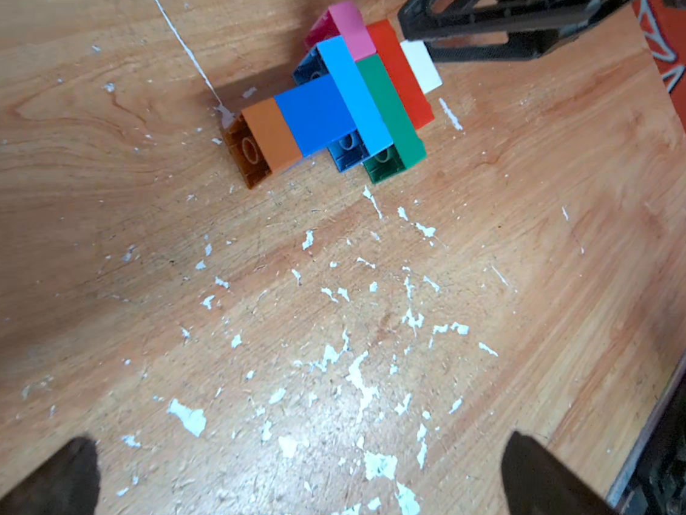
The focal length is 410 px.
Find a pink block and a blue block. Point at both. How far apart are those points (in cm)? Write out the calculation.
Pink block: at (343, 22), depth ≈ 22.6 cm
Blue block: at (315, 113), depth ≈ 20.6 cm
Difference across the image ≈ 5.5 cm
Depth difference = 22.6 - 20.6 = 2.0 cm
Distance = √(difference across the image² + depth difference²) = √(5.5² + 2.0²) = 5.9 cm
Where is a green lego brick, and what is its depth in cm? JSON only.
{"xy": [404, 153], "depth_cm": 22.8}
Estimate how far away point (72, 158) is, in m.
0.183
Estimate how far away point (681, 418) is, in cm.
37.0
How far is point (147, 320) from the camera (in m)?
0.186
